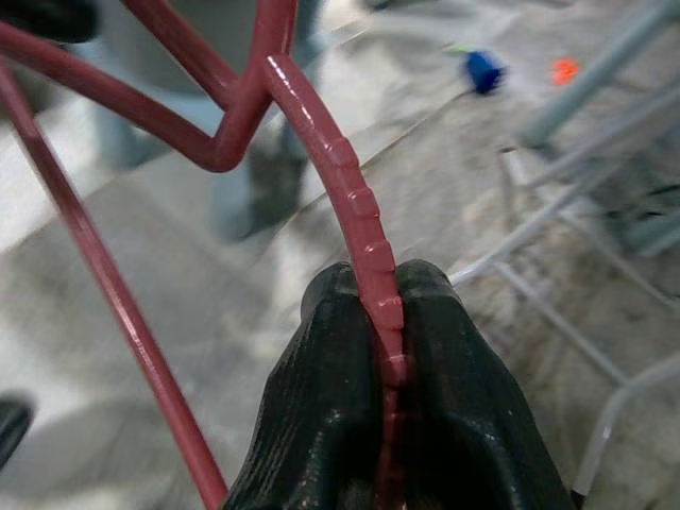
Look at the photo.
Compute the depth of point (626, 454) in camera coordinates. (Unit: cm) A rough figure will do. Number only.
89
Compute the depth of point (130, 175) in camera coordinates. (Unit: cm) A rough figure will do. Number only.
87
Compute the depth of point (266, 225) in camera coordinates. (Unit: cm) A rough figure will do. Number only.
90
Compute the depth of point (600, 493) in camera coordinates. (Unit: cm) A rough figure will do. Number only.
85
Compute the depth of point (476, 88) in camera coordinates. (Unit: cm) A rough figure will do. Number only.
121
Compute the depth of point (482, 301) in camera coordinates. (Unit: cm) A rough figure will do. Number only.
94
